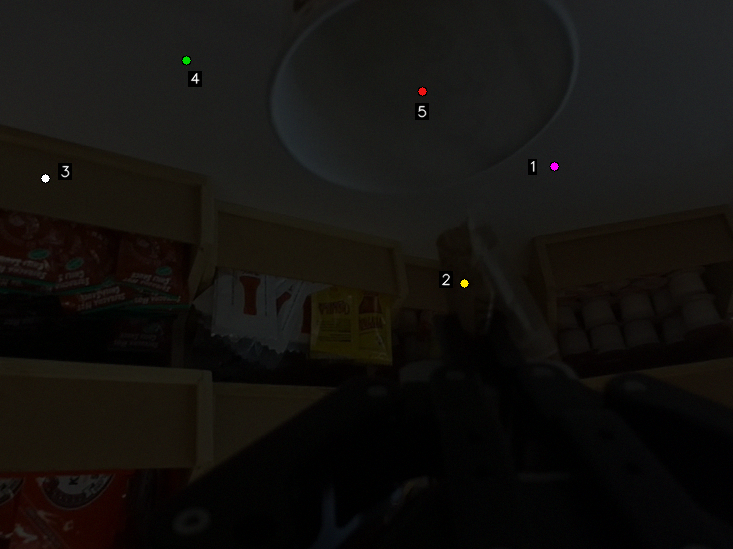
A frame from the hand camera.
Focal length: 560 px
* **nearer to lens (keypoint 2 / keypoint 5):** keypoint 2
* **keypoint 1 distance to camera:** 398 mm
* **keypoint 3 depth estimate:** 318 mm
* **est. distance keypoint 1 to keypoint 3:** 325 mm
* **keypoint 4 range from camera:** 283 mm
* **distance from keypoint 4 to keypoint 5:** 137 mm
